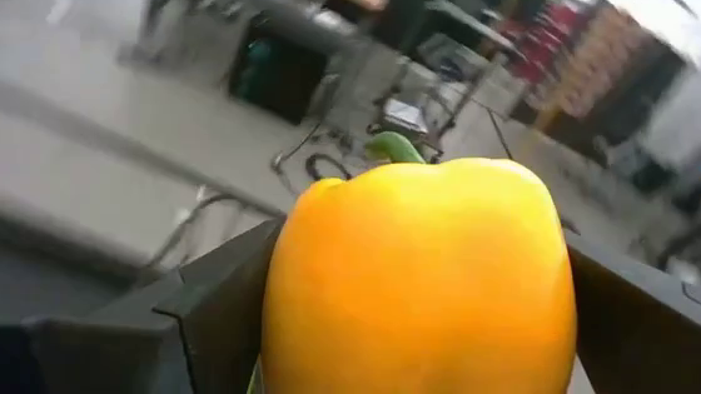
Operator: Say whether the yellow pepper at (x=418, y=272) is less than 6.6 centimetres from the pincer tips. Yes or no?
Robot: yes
